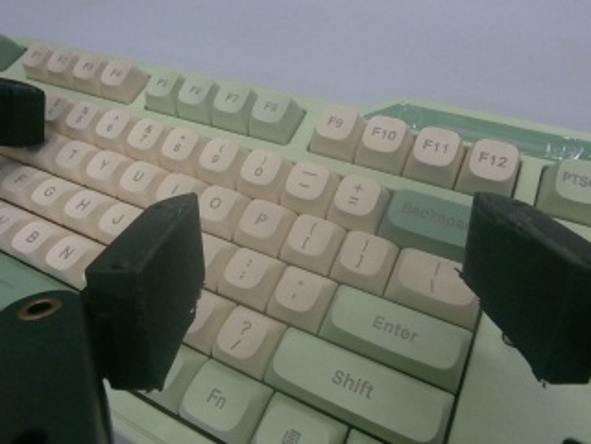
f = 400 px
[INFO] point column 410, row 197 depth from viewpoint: 13 cm
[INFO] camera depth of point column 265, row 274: 13 cm
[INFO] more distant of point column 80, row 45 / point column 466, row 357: point column 80, row 45
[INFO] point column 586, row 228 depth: 12 cm
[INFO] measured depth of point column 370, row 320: 12 cm
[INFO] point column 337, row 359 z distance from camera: 11 cm
